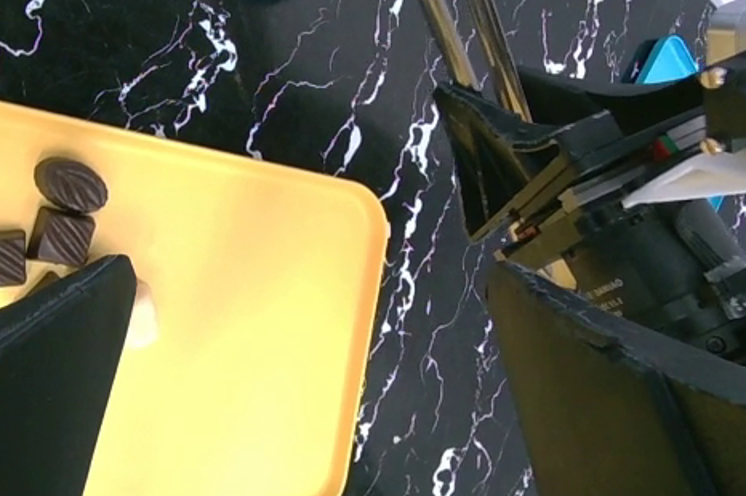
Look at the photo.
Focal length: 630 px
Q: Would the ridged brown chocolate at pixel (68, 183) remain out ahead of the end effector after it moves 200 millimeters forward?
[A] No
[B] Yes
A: [A] No
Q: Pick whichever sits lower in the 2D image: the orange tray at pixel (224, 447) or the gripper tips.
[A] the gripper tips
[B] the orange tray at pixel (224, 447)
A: [B] the orange tray at pixel (224, 447)
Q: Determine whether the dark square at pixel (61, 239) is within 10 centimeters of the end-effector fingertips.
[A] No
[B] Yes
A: [A] No
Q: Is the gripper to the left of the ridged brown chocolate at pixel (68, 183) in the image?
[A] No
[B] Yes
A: [A] No
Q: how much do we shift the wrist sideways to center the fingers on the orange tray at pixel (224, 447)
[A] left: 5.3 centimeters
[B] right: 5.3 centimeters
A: [A] left: 5.3 centimeters
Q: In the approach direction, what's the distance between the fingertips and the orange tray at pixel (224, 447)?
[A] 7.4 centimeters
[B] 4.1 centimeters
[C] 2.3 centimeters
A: [B] 4.1 centimeters
